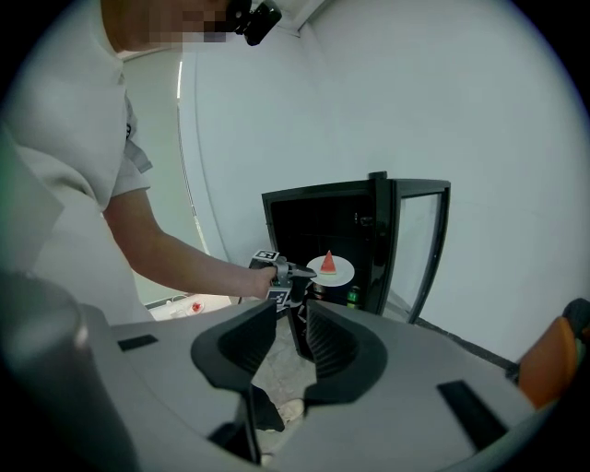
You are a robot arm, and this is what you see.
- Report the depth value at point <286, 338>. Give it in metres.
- Close to 0.871 metres.
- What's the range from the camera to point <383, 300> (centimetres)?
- Roughly 28.6 centimetres.
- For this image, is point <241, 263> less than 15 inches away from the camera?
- no
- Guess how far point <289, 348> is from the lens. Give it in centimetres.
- It's 80.7 centimetres away.
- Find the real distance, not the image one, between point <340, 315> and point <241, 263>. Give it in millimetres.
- They're about 907 millimetres apart.
